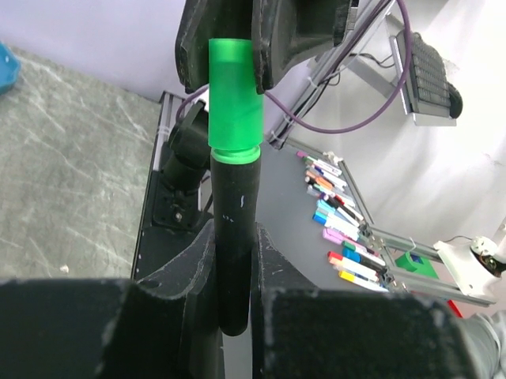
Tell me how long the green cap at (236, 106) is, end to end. About 34 mm
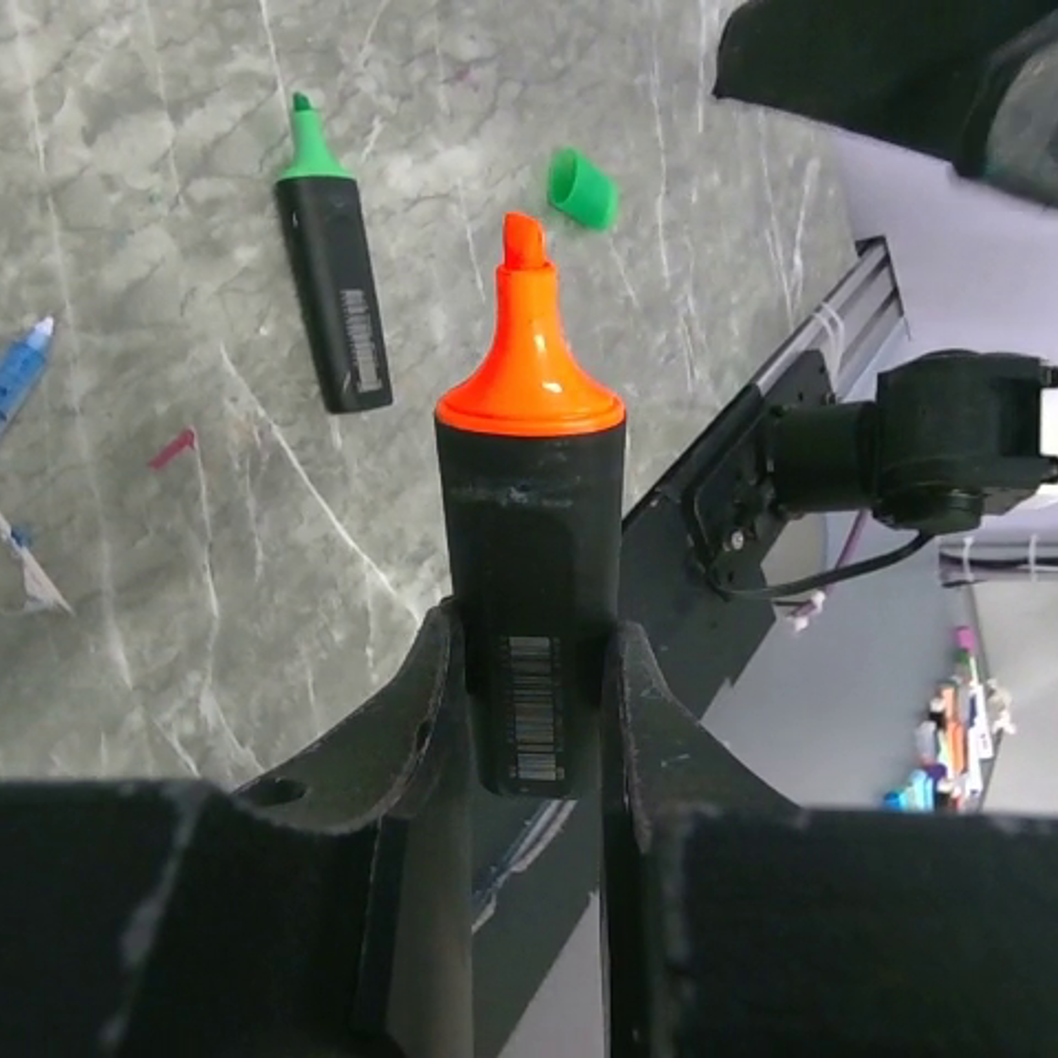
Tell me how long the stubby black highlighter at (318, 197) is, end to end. About 99 mm
